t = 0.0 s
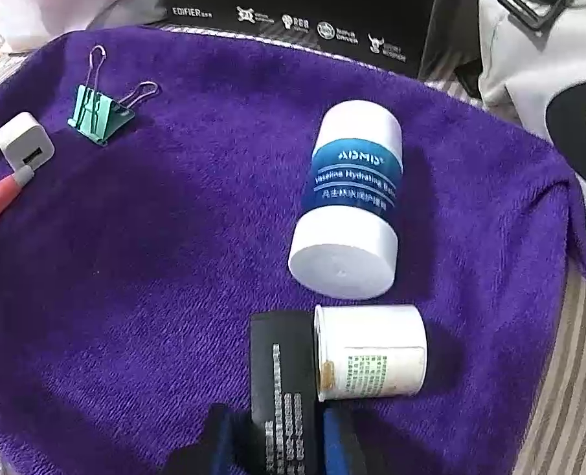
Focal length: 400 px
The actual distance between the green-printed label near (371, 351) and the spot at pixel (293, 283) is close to 49 mm.
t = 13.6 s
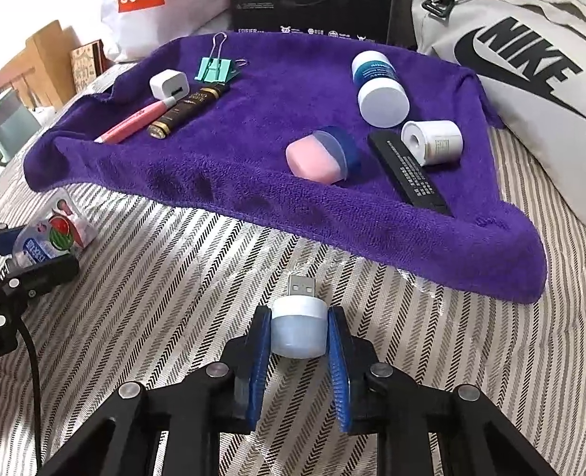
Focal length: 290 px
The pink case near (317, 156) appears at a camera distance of 152 mm.
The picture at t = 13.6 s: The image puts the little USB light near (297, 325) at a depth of 104 mm.
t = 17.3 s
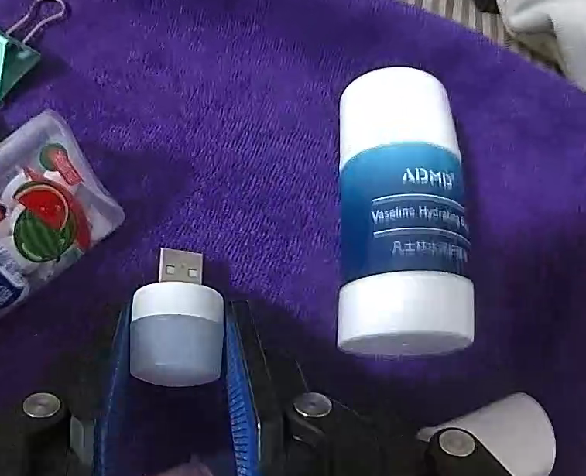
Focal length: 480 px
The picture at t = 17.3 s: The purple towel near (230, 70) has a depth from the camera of 157 mm.
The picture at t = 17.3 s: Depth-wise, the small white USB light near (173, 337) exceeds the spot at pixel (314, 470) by 29 mm.
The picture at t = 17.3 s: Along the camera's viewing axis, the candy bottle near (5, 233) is 99 mm out.
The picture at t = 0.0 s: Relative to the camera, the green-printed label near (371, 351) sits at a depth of 105 mm.
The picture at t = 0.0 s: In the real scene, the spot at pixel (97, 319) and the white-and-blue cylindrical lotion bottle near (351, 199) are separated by 106 mm, point to point.
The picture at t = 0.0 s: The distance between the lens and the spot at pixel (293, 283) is 147 mm.
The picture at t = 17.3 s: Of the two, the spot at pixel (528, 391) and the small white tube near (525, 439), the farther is the spot at pixel (528, 391).
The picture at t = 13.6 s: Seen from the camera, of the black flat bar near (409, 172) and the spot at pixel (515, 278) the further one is the black flat bar near (409, 172).
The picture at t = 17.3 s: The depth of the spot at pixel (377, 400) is 127 mm.
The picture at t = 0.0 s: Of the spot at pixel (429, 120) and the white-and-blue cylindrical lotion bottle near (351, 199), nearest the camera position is the white-and-blue cylindrical lotion bottle near (351, 199).
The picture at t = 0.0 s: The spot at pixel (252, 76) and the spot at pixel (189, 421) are 169 mm apart.
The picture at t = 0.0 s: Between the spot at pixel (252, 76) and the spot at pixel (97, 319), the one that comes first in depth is the spot at pixel (97, 319).
